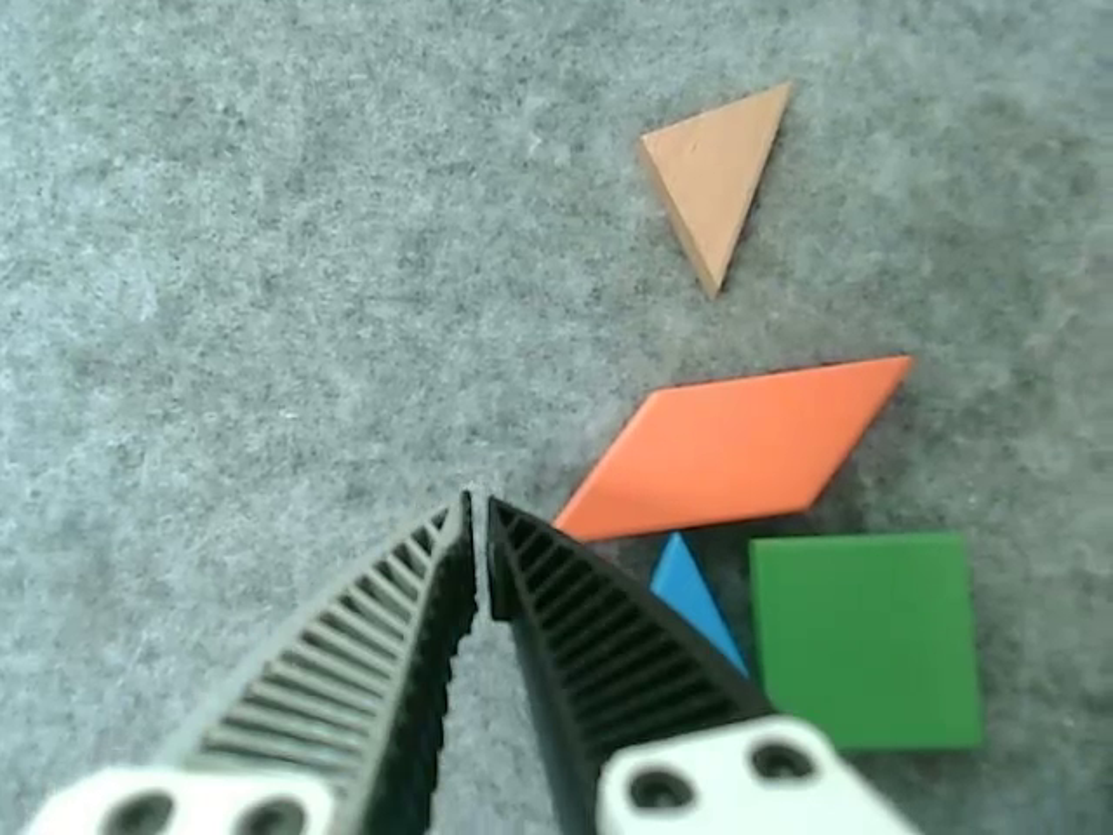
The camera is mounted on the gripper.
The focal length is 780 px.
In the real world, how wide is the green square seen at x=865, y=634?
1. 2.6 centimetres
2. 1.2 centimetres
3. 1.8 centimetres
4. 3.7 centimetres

4.

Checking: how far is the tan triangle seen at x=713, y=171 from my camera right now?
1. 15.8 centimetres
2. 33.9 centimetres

1.

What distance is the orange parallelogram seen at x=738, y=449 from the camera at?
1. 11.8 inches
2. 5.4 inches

2.

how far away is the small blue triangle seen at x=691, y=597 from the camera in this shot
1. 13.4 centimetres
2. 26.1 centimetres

1.

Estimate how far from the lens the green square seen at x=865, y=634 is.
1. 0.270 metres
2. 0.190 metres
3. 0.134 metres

3.

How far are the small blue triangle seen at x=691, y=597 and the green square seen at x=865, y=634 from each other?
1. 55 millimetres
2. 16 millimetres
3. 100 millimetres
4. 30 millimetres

4.

